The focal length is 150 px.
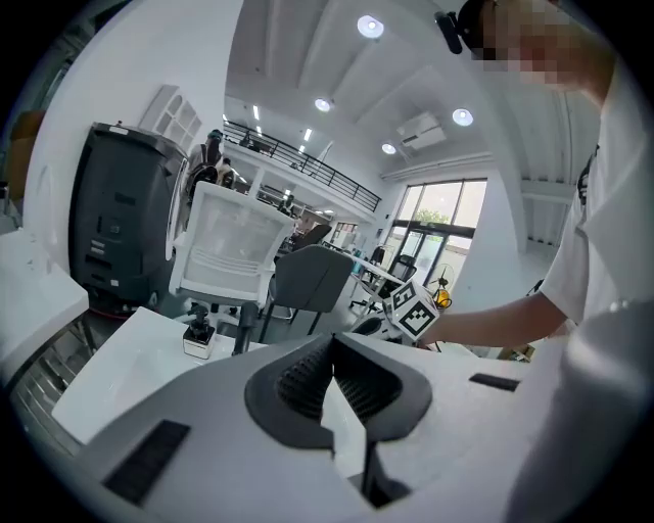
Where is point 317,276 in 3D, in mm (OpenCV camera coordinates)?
(-61, 90, 790)

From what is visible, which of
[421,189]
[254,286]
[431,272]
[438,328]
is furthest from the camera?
[421,189]

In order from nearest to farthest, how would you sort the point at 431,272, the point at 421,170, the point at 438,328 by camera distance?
the point at 438,328 < the point at 431,272 < the point at 421,170

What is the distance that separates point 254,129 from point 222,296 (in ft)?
20.127

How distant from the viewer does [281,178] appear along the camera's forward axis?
465.9 cm

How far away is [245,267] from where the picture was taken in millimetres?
724

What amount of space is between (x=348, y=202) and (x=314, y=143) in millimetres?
2505

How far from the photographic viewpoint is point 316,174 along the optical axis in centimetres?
502.1

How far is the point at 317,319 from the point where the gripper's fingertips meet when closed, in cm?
98.3

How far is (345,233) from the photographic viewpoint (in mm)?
6356

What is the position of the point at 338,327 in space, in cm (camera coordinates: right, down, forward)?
(10.8, 77.9, 166.1)

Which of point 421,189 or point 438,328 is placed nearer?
point 438,328

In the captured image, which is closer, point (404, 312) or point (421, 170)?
point (404, 312)

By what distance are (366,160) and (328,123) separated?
79.00 inches

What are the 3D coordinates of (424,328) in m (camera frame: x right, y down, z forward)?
(0.170, 0.124, 0.236)

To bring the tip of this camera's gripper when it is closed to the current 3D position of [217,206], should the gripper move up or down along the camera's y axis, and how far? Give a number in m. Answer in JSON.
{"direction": "up", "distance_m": 0.260}

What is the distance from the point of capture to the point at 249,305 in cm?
34.2

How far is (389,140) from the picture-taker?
14.210 feet

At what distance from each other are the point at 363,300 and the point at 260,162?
4.957 metres

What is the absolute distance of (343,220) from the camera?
6.440m

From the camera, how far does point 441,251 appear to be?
378.8 centimetres

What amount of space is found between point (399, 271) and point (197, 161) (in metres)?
3.039

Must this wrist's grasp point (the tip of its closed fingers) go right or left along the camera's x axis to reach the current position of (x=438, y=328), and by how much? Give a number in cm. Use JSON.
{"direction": "right", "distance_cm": 23.1}

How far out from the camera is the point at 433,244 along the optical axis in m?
4.085

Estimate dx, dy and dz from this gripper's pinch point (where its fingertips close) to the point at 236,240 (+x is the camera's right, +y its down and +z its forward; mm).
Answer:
(-427, -137, 526)

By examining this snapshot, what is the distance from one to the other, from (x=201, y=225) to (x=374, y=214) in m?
6.384
